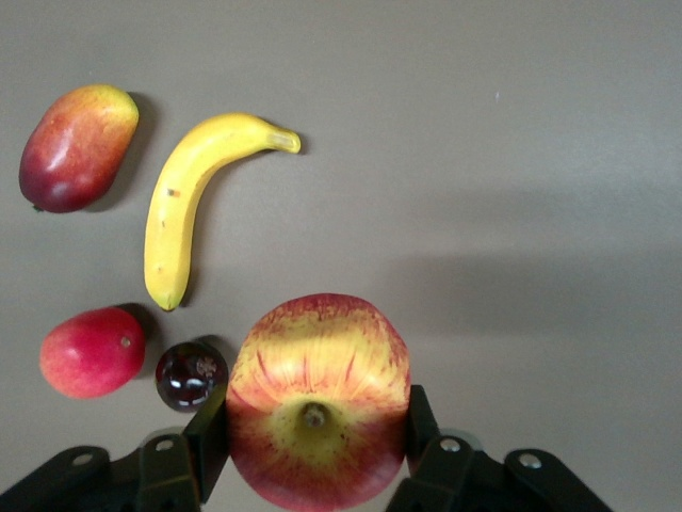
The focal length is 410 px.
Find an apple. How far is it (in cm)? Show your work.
Location: (318, 388)
Edge pixels: (226, 402), (407, 402)
Size in the image = 407 - 226 = 181 px
Real size ~ 6.0 cm
Depth = focal length * real size / size in the image = 410 * 6.0 / 181 = 13.6 cm
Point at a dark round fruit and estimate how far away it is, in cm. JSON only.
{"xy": [190, 368], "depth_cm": 34.2}
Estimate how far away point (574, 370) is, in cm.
36.2
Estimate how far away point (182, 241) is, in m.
0.346
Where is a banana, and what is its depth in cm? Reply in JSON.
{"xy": [224, 139], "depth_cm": 32.6}
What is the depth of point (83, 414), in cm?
41.2
